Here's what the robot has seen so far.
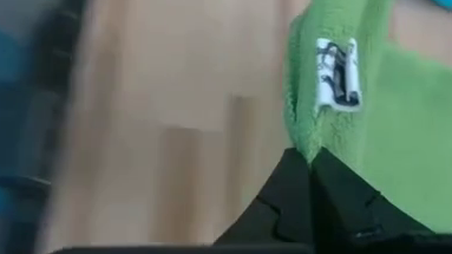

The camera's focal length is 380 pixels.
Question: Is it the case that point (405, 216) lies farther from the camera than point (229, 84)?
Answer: No

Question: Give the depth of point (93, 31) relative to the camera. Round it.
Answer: About 0.26 m

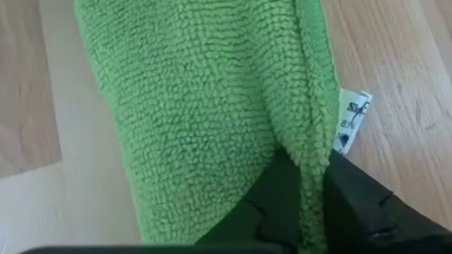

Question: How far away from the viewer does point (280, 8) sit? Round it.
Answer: About 0.10 m

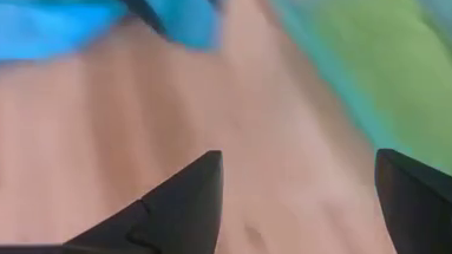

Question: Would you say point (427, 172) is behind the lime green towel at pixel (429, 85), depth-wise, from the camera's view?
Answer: No

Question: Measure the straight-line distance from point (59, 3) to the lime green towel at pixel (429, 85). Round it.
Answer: About 0.34 m

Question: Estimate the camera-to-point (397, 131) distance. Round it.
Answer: About 0.24 m

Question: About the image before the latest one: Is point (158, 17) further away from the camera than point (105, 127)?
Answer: No

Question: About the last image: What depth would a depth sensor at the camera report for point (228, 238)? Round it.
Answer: About 0.28 m

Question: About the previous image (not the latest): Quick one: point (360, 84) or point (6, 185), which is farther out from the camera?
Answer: Point (6, 185)

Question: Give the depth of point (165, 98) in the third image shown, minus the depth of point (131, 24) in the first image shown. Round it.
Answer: 0.07 m

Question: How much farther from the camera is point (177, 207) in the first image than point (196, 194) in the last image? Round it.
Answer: 0.16 m

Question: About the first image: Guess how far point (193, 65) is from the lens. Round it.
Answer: About 0.26 m

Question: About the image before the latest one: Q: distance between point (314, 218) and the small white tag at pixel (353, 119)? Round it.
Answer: About 0.04 m

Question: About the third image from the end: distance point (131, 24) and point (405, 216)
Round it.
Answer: About 0.24 m

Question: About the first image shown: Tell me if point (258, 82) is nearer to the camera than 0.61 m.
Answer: Yes

